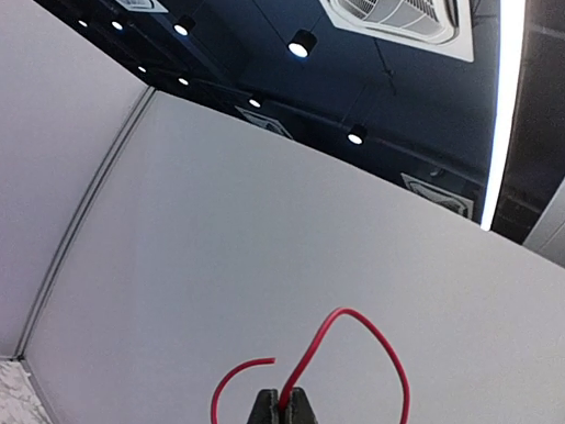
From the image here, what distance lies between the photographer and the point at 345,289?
615 millimetres

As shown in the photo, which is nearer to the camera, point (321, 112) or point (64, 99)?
point (64, 99)

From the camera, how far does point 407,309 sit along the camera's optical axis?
1.839ft

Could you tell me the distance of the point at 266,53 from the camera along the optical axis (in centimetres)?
451.2

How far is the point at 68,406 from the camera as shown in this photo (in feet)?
2.674

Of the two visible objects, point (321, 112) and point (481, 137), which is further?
point (321, 112)

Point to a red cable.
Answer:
(347,311)

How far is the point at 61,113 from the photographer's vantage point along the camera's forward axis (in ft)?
2.779

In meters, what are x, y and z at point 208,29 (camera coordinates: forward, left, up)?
(4.166, 0.885, 2.210)

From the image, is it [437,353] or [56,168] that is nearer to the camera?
[437,353]

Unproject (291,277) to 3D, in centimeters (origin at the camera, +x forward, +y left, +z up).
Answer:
(66.4, -1.6, -11.5)

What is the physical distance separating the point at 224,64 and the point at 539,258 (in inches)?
185.66

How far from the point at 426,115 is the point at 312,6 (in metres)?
1.695

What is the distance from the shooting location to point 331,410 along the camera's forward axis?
560 mm

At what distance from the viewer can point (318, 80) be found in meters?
4.435

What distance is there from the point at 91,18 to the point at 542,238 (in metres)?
5.805

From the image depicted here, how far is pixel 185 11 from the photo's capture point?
3.773 meters

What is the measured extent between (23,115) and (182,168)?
1.433 feet
